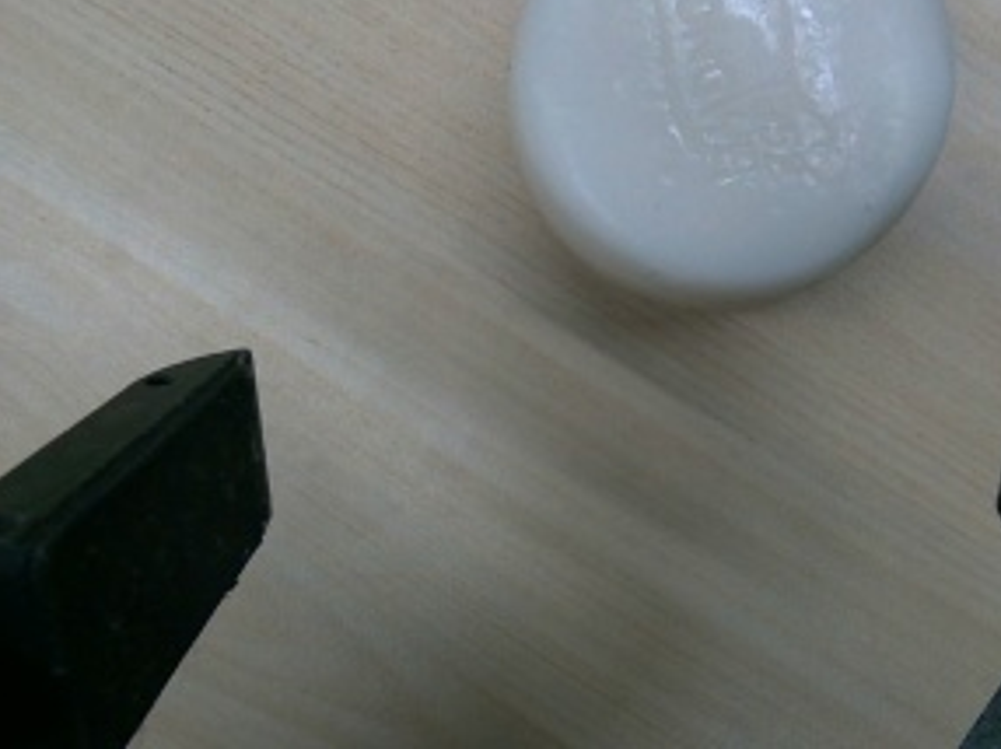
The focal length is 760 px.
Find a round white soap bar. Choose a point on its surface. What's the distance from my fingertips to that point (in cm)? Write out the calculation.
Where the fingertips would meet: at (625, 372), depth ≈ 11.2 cm
Round white soap bar: at (733, 96), depth ≈ 10.4 cm
Ahead = object depth − fingertip depth = 10.4 − 11.2 = -0.8 cm
Right of the fingertips ≈ 1.4 cm
Down from the fingertips ≈ -3.8 cm
Straight-line distance = √(ahead² + right² + down²) = √((-0.8)² + 1.4² + (-3.8)²) = 4.1 cm
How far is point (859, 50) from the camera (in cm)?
10.4
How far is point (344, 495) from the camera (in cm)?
15.0
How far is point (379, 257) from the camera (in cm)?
14.6
